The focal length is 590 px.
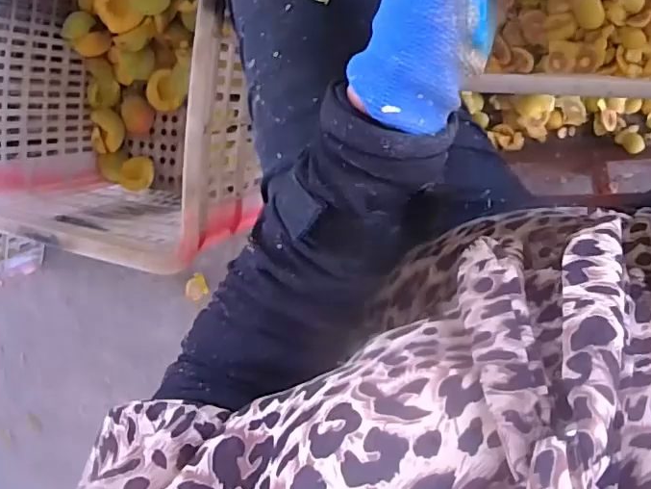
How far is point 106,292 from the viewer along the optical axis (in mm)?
935

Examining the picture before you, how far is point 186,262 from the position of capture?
54.1 cm

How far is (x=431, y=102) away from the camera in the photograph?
25.9 centimetres

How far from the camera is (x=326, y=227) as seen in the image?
28.2cm

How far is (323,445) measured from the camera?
0.195 metres

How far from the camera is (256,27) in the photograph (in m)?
0.376

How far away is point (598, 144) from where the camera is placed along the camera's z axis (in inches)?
27.74

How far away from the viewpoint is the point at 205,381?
0.304 m

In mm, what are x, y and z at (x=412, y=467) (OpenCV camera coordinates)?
(25, 72, 179)

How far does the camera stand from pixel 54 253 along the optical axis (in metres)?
0.960
